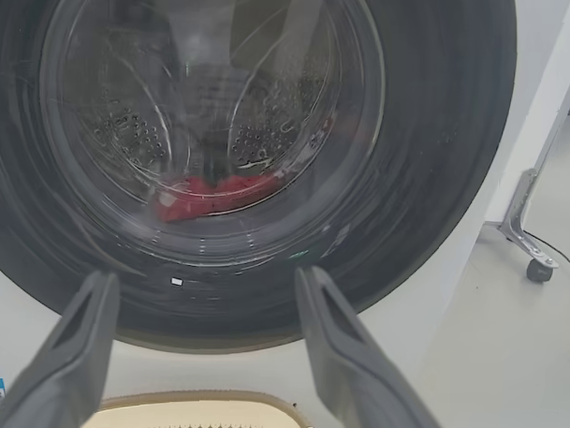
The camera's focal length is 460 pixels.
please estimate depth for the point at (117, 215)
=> Approximately 39.9 centimeters.
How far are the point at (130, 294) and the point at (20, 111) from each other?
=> It comes to 18.1 centimeters.
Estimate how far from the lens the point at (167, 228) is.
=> I'd estimate 42.0 centimeters.
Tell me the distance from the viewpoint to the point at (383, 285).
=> Somewhere near 43.4 centimeters.
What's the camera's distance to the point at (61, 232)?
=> 36.9 centimeters, roughly.
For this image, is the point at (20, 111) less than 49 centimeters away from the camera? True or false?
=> true
